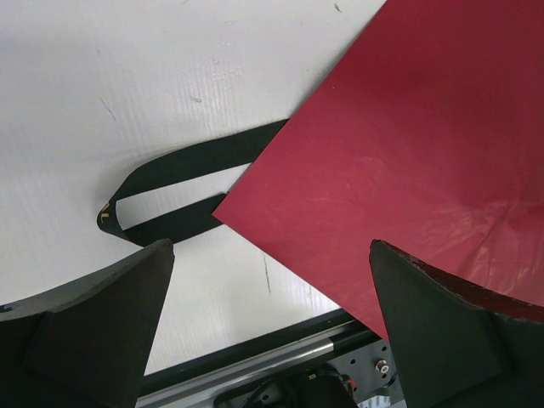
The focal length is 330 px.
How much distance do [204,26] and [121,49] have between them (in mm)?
56

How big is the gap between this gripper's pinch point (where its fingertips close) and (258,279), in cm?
15.1

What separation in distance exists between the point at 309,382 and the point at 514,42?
390 mm

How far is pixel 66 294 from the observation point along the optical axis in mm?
85

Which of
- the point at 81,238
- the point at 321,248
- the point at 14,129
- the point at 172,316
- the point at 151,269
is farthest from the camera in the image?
the point at 321,248

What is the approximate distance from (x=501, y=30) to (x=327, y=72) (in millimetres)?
186

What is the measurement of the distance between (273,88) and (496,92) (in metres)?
0.237

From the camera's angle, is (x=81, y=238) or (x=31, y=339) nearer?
(x=31, y=339)

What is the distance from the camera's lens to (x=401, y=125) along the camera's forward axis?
0.300 meters

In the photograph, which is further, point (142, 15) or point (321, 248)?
point (321, 248)

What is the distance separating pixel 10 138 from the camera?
203 millimetres

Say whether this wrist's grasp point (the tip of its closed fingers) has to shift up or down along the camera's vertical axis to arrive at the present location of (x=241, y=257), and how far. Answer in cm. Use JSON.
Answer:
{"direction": "down", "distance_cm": 2.3}

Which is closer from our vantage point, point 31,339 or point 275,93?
point 31,339

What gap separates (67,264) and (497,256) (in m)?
0.445

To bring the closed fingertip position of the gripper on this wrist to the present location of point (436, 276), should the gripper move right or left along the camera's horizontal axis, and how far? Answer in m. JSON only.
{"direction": "right", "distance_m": 0.049}

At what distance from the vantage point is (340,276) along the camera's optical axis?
0.324 meters

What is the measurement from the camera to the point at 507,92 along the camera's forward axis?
333mm

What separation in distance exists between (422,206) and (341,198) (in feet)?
0.318

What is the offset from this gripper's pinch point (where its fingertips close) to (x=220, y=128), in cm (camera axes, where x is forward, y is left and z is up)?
(9.6, 3.9, 7.6)

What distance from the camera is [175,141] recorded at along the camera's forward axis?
237mm

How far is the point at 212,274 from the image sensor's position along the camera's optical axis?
0.276 metres

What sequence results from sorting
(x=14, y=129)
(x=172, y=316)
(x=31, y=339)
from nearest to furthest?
1. (x=31, y=339)
2. (x=14, y=129)
3. (x=172, y=316)

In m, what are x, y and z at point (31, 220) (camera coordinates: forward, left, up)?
(0.219, 0.162, -0.007)

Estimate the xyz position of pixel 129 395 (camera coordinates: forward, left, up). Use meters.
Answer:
(0.106, 0.047, -0.060)

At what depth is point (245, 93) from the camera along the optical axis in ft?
0.803

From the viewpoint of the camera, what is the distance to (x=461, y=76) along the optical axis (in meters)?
0.307

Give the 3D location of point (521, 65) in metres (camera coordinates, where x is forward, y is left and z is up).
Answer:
(0.330, -0.246, 0.144)
